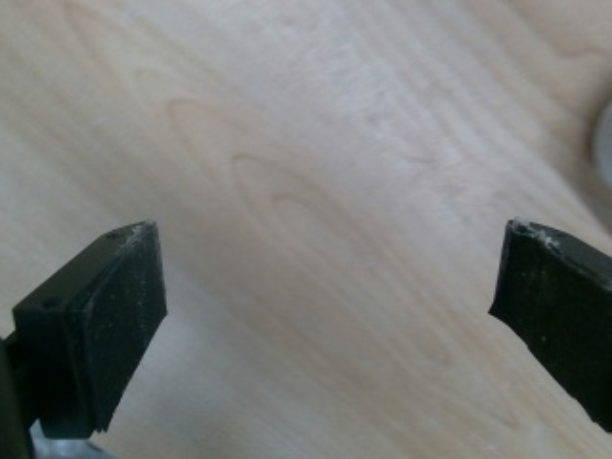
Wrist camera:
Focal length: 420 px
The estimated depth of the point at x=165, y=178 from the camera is 15.8 cm.
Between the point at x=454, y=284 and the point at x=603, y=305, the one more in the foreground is the point at x=603, y=305.
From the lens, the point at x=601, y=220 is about 17.0 cm away.
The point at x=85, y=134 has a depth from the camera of 15.3 cm.
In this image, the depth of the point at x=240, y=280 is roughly 16.7 cm.
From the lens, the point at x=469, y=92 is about 15.9 cm away.
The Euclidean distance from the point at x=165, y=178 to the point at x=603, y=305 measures 14.0 cm.
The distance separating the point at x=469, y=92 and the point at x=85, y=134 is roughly 14.5 cm.
